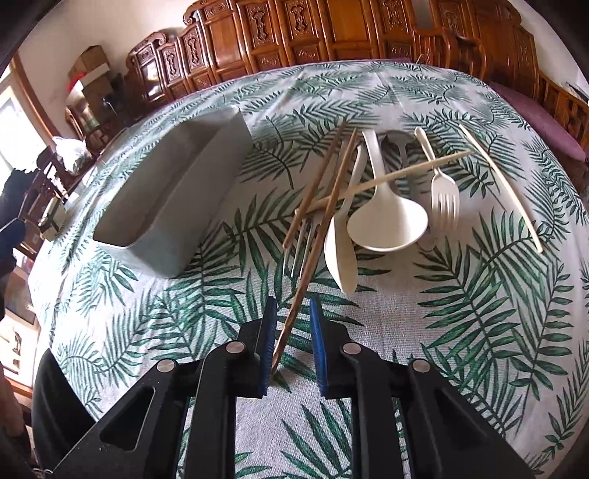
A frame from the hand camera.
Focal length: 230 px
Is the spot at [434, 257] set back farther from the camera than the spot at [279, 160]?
Nope.

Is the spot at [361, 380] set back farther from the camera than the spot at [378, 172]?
Nope.

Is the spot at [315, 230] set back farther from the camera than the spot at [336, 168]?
Nope.

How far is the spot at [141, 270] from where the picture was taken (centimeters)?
Approx. 18.2 centimetres.

